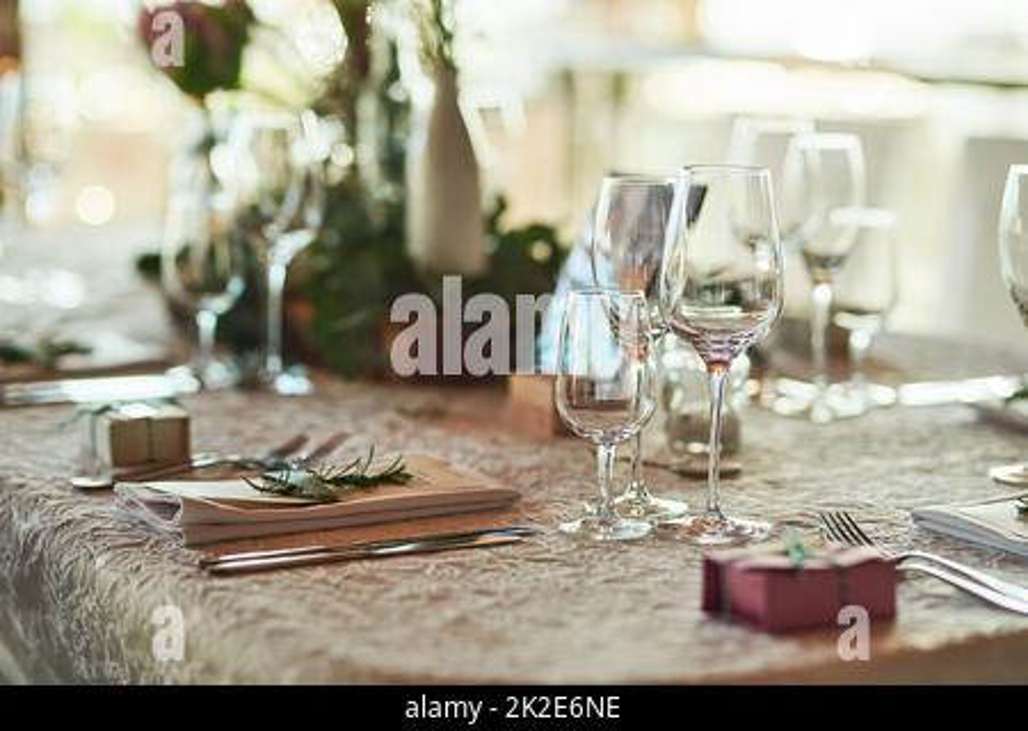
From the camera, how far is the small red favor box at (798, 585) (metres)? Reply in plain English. Around 1.38 meters.
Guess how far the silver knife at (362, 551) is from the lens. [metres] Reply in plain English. 1.50 meters, roughly.
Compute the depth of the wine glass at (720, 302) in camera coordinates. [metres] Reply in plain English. Roughly 1.55 meters.
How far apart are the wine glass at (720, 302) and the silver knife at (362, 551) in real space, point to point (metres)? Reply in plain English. That's roughly 0.25 meters.
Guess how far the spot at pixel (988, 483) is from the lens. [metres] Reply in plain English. The depth is 1.73 meters.
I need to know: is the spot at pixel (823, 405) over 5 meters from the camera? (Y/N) N.
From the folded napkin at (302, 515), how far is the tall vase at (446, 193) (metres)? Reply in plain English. Just about 0.64 meters.
